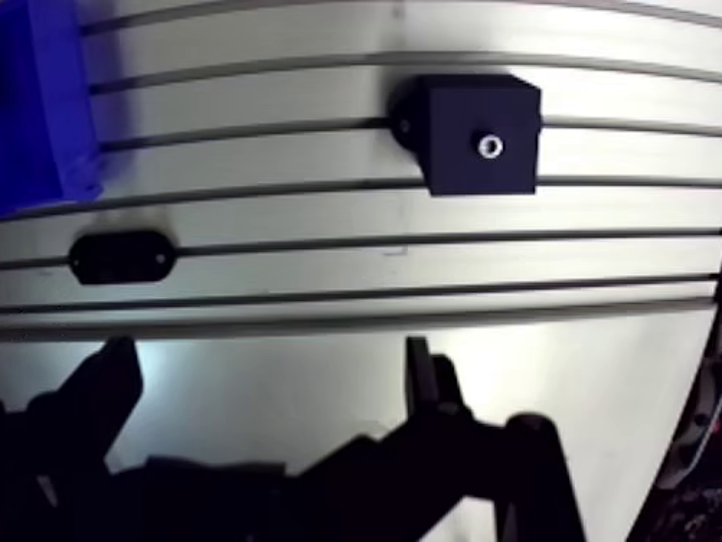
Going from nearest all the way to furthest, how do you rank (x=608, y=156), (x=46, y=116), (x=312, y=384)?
(x=46, y=116) < (x=608, y=156) < (x=312, y=384)

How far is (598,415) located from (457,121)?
0.379m

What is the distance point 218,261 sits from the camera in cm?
46.5

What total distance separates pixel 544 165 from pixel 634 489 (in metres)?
0.456

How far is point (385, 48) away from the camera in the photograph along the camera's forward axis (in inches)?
15.20

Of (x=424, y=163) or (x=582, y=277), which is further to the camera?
(x=582, y=277)

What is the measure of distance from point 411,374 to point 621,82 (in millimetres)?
369

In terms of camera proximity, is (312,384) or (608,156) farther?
(312,384)

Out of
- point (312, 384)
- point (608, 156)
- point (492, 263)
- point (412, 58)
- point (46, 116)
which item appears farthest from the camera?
point (312, 384)

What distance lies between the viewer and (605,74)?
394 mm

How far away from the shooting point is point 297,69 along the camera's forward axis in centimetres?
39.3

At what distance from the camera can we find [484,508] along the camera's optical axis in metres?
0.616

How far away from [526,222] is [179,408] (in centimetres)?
37.9

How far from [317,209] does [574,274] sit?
0.237 m

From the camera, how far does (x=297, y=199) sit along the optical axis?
0.441 metres

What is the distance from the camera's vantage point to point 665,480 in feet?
1.995

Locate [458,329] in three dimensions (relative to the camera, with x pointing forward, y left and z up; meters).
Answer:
(0.492, -0.088, -0.052)

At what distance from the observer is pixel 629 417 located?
1.803 feet

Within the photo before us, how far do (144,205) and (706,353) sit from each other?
1.948 feet

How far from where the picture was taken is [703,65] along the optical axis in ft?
1.263

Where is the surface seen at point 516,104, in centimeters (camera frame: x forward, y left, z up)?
(33.9, -10.1, 10.9)

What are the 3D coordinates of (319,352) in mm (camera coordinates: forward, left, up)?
(498, 38, -74)

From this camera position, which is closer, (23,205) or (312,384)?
(23,205)
